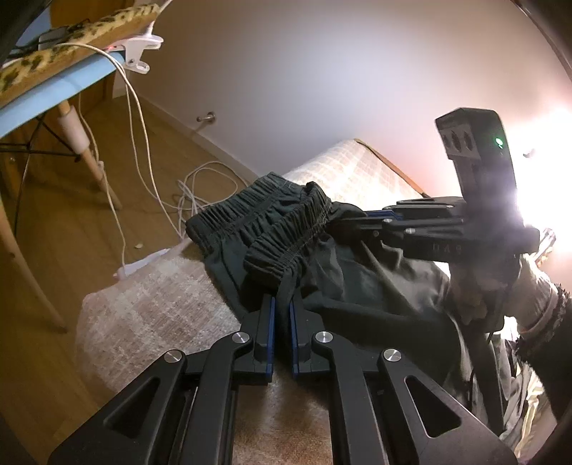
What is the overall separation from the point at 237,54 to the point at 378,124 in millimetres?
488

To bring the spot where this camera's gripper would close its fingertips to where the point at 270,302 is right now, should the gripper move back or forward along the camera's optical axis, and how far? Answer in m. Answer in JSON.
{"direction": "back", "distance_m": 0.024}

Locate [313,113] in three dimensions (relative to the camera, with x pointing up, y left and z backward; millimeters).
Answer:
(350, -80, -540)

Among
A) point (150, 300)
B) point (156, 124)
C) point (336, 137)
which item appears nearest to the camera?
point (150, 300)

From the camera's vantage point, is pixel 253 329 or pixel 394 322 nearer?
pixel 253 329

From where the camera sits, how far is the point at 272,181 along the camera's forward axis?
7.10 inches

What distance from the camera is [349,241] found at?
0.18m

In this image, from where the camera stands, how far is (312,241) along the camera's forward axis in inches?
6.51

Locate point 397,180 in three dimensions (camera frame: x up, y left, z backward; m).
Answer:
(0.133, -0.252, -0.435)

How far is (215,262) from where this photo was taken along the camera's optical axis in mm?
130

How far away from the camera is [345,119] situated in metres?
0.51

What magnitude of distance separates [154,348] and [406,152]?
625 mm

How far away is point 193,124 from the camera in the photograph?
722 mm

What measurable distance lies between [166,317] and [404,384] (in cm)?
11.4

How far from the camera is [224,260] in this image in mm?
130

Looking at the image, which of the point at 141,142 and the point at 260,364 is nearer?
the point at 260,364

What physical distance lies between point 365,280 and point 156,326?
148 mm

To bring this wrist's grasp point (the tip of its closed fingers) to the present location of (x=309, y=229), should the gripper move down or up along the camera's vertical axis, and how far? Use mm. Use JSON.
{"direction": "up", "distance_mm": 43}

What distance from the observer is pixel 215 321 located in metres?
0.11

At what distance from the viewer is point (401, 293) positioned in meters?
0.17

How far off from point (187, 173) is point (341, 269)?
640mm

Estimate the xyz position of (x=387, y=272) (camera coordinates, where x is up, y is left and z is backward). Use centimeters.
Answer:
(-2.9, -9.3, -18.3)

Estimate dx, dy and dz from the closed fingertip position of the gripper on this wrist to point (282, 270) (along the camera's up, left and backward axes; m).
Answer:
(0.016, 0.001, 0.000)

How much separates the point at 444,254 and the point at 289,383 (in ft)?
0.44

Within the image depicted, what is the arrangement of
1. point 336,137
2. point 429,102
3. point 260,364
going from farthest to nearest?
point 336,137
point 429,102
point 260,364

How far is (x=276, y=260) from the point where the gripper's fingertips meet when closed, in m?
0.02

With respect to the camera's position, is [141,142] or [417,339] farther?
[141,142]
